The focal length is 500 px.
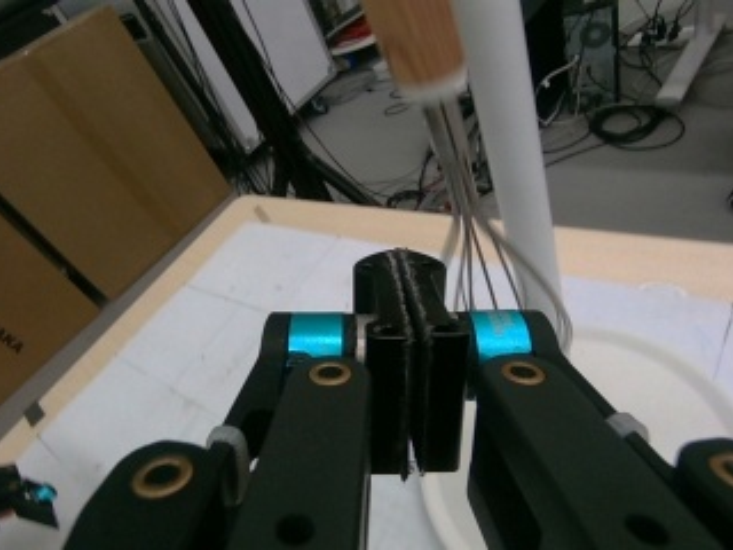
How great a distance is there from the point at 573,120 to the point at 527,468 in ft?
6.05

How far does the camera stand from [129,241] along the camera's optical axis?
78.48 inches

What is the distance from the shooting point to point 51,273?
1.81 meters

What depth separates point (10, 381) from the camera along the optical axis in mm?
1780

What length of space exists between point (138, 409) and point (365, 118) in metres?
1.98

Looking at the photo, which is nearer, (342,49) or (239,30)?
(239,30)

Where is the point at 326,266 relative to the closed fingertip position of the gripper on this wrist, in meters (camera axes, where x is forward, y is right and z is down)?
(0.478, -0.052, -0.016)

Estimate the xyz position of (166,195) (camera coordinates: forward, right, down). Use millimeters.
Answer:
(2073, -853, -336)

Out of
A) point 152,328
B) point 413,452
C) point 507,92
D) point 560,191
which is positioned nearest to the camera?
point 413,452

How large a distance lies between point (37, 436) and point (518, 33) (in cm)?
65.9

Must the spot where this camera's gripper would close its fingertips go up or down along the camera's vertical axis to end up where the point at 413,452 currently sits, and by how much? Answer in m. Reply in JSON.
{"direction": "down", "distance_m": 0.024}

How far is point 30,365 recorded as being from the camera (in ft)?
5.97

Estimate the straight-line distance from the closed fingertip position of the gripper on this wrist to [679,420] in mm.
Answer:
302

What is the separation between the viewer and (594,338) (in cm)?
38.8

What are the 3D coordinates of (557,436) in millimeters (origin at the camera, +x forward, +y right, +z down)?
(57, 22, 18)

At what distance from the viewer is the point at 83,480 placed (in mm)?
495

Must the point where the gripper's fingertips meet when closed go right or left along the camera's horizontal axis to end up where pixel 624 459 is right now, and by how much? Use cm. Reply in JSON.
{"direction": "right", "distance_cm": 2.4}

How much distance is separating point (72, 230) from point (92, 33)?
2.370 ft

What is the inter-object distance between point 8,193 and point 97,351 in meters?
1.37

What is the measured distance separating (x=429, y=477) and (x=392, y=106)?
2123 mm

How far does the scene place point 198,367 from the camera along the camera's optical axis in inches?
21.69

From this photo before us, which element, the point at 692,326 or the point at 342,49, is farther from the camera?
the point at 342,49

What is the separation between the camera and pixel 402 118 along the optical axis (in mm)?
2159

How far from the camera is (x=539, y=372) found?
70 mm

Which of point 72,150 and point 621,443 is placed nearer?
point 621,443

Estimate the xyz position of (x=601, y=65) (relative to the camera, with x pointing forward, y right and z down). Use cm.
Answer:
(157.5, 72.9, -65.3)

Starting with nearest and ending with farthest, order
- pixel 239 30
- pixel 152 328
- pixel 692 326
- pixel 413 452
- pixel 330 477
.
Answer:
pixel 330 477
pixel 413 452
pixel 692 326
pixel 152 328
pixel 239 30
